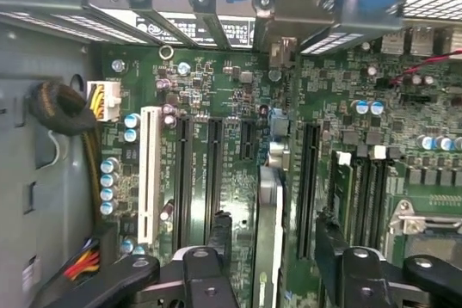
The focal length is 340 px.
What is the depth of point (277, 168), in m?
0.169
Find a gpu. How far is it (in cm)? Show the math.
Pixel: (269, 209)
Endpoints: (254, 241), (281, 242)
Apparent span = √((281 − 254)² + (242 − 241)²) = 27 px
Real span ≈ 1.2 cm
Distance = focal length × real span / apparent span = 340 × 1.2 / 27 = 15.1 cm
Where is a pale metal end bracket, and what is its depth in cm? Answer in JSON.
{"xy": [281, 54], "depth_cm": 15.9}
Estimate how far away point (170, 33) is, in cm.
16.1
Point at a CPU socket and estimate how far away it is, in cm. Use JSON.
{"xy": [436, 225], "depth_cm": 22.5}
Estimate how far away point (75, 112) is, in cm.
17.1
